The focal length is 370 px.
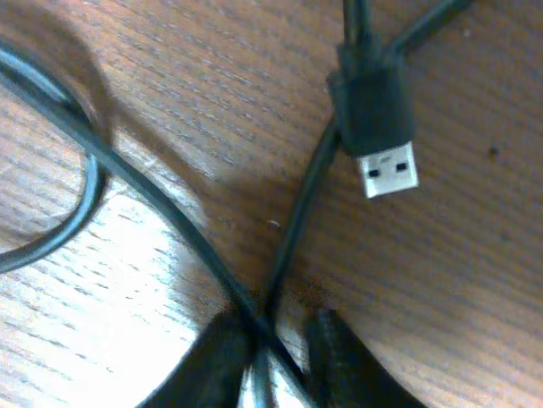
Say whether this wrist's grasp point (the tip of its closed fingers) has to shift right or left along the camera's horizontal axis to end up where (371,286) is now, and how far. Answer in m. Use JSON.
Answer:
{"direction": "right", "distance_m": 0.026}

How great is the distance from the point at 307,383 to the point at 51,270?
0.231ft

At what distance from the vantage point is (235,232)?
0.089 m

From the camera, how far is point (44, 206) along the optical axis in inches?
3.48

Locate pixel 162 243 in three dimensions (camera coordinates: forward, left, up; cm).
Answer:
(9.0, 2.7, -1.0)

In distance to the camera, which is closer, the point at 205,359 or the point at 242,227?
the point at 205,359

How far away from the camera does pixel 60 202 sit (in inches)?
3.47

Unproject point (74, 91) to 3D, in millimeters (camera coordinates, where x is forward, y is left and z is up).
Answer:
(83, 45, 26)

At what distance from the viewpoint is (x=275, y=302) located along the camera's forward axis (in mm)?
92

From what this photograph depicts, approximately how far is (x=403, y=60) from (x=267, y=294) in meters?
0.062

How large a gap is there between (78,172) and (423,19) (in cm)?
8.5

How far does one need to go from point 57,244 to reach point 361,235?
74 millimetres

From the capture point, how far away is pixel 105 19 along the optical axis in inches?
3.17

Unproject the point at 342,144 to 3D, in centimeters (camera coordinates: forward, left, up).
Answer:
(8.5, -1.6, 1.4)

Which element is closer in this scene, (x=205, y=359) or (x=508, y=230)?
(x=205, y=359)

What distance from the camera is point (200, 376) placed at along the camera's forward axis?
0.206 feet

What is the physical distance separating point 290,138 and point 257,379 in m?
0.061

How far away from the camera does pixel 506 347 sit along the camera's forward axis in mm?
95

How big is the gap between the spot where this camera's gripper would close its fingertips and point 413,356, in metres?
0.039

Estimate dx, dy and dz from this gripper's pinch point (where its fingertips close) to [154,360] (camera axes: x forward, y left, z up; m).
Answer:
(0.001, 0.030, -0.007)

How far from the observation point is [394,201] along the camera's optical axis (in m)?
0.088

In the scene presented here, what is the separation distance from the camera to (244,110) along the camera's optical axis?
8.4cm

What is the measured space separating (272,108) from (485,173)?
0.053 metres
